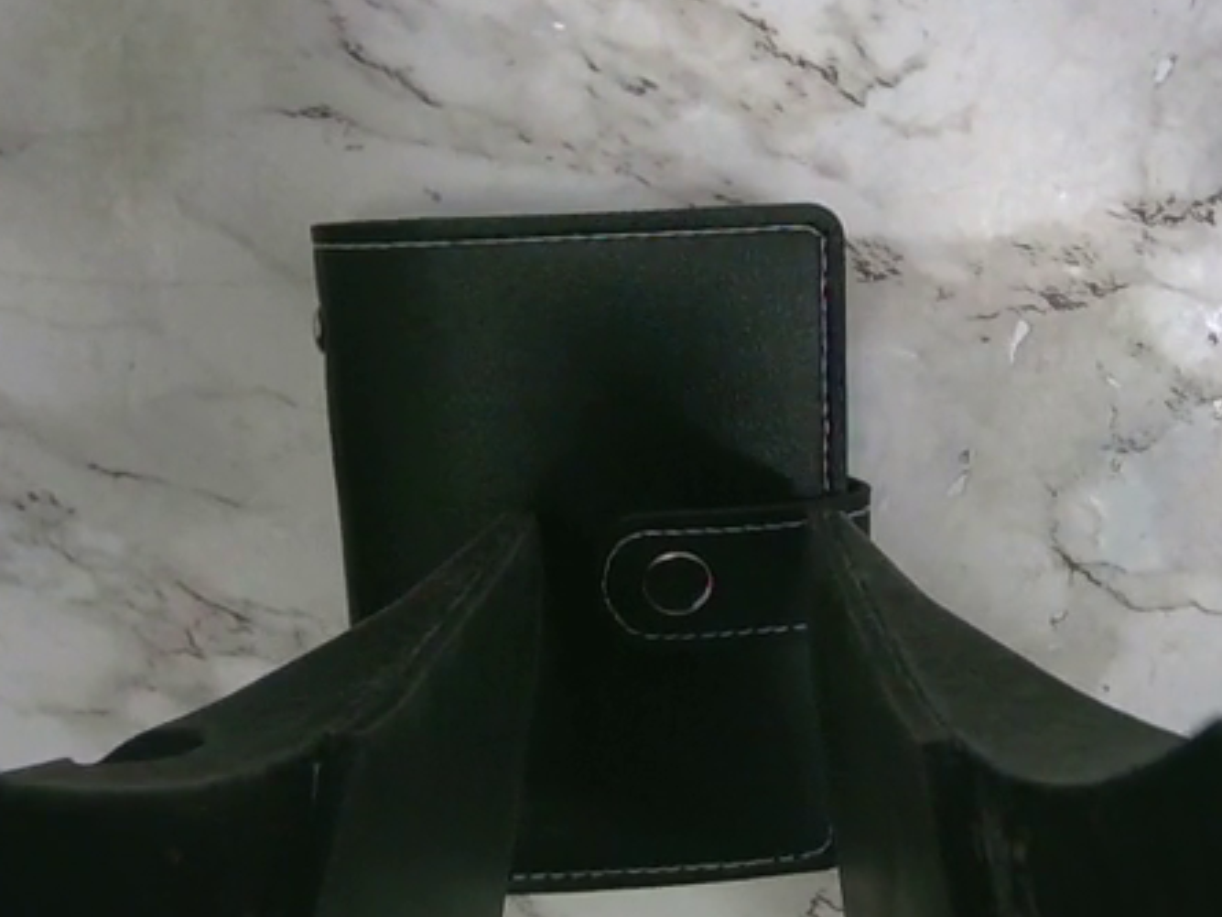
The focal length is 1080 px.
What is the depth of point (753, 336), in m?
0.153
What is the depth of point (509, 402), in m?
0.153
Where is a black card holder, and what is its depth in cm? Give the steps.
Pixel: (630, 377)
Edges: (578, 216), (630, 881)
Apparent span = √((630 − 578)² + (881 − 216)²) = 667 px
True span ≈ 10.1 cm
Distance = focal length × true span / apparent span = 1080 × 10.1 / 667 = 16.4 cm
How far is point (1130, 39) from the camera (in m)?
0.164
